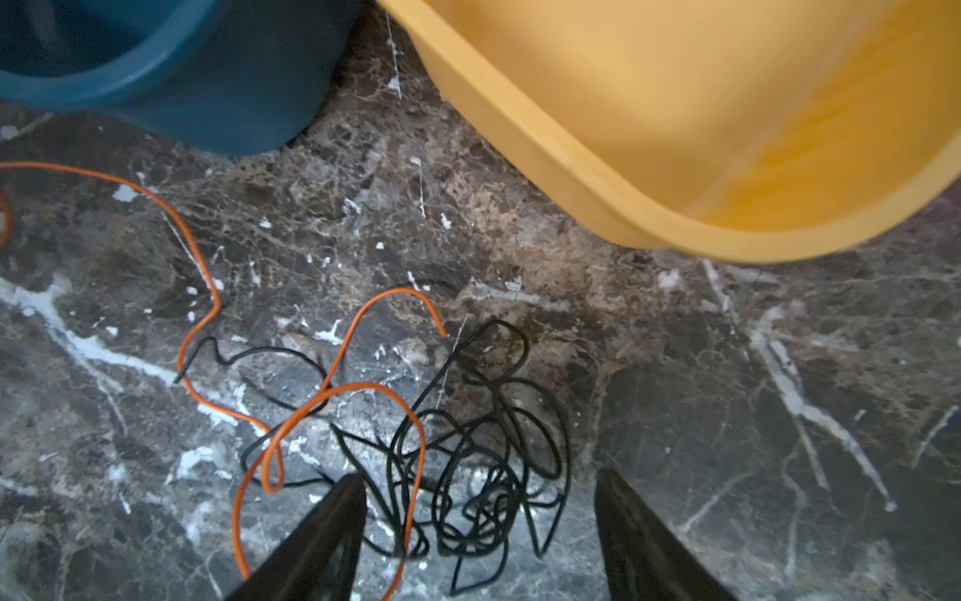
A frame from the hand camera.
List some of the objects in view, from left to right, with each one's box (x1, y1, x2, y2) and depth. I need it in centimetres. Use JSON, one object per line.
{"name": "blue plastic bin", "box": [0, 0, 362, 155], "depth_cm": 9.5}
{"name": "black cable", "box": [175, 320, 572, 596], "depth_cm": 13.8}
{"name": "yellow plastic bin", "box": [380, 0, 961, 262], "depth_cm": 12.6}

